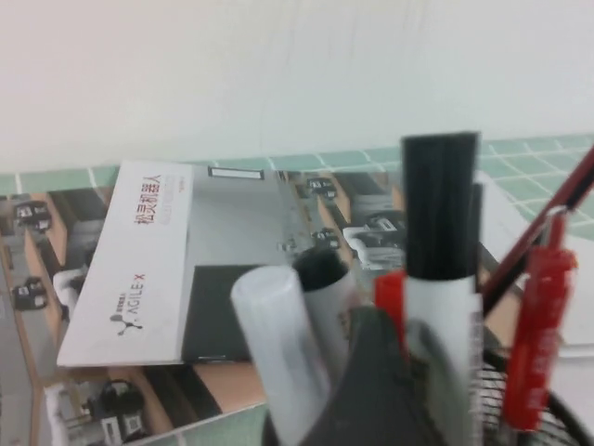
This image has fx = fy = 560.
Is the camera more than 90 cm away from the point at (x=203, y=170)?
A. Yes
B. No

B.

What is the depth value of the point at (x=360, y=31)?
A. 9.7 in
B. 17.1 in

B.

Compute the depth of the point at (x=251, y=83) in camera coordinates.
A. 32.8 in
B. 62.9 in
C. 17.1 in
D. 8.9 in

C.

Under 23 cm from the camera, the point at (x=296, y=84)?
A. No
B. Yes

A.

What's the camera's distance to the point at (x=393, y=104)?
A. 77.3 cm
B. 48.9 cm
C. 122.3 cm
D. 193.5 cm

B.

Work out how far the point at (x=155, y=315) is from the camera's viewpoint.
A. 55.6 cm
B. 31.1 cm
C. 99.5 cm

B.

